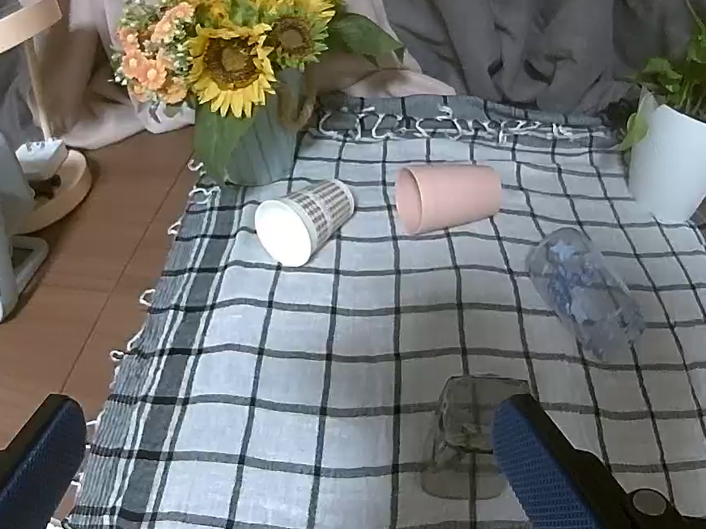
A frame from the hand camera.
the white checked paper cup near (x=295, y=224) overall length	10.8 centimetres
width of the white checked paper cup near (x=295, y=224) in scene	6.2 centimetres
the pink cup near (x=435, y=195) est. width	6.5 centimetres
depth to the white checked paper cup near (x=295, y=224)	48.4 centimetres
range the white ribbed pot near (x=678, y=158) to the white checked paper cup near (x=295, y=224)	46.1 centimetres
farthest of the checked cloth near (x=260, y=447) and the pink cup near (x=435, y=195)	the pink cup
